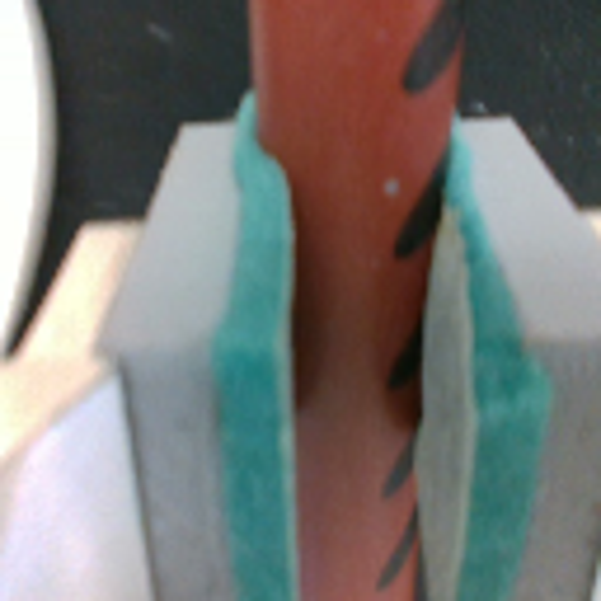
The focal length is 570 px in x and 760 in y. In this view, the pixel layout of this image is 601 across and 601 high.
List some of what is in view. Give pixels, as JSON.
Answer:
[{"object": "sausage", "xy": [340, 237]}]

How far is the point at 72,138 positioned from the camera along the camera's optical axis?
7.93 inches

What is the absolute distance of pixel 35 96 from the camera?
191 millimetres

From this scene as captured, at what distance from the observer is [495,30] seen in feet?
0.616

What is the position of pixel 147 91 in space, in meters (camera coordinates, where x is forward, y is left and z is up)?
(0.197, 0.052, 0.055)

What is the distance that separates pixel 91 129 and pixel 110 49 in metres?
0.022

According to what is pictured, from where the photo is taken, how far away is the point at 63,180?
206mm

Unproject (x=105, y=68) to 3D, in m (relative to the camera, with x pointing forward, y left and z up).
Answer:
(0.195, 0.066, 0.060)

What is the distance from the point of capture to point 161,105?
19.8 centimetres

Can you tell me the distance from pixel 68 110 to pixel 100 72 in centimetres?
1.5

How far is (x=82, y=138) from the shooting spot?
202 millimetres

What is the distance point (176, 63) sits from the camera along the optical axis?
194 mm

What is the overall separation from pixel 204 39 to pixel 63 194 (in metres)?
0.067

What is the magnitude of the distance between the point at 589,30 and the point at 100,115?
16.4 centimetres

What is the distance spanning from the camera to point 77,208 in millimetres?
210
